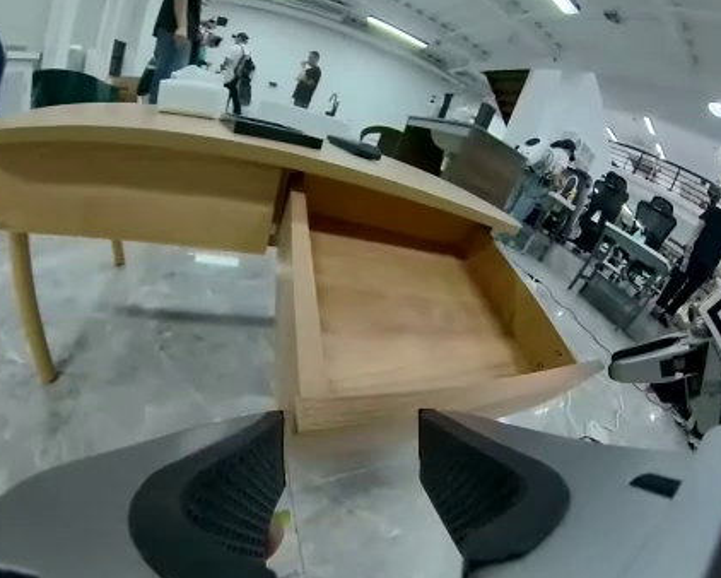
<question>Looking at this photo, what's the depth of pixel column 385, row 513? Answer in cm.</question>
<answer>36.5 cm</answer>
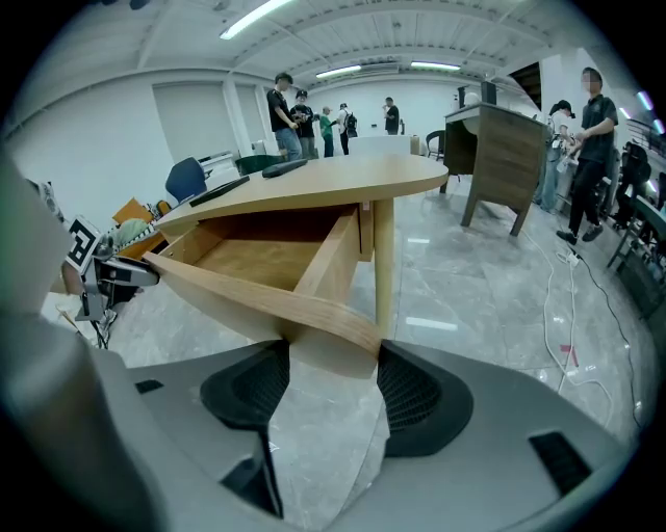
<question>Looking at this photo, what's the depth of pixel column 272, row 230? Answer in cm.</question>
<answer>27.7 cm</answer>
